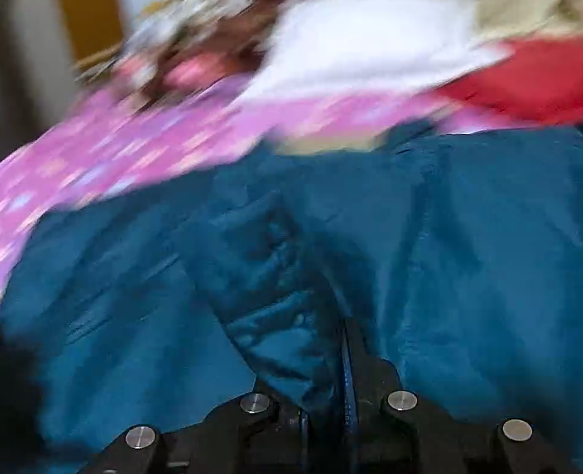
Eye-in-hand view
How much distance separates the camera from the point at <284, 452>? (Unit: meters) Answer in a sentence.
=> The point at <284, 452> appears at a camera distance of 0.069 m.
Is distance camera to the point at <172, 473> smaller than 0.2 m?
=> Yes
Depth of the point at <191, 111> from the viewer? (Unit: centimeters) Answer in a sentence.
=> The camera sees the point at <191, 111> at a depth of 64.8 cm.
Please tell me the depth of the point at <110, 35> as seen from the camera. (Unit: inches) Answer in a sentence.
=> The range from the camera to the point at <110, 35> is 42.2 in.
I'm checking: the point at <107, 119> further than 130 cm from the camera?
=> No
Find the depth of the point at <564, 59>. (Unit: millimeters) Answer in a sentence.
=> The depth of the point at <564, 59> is 420 mm.
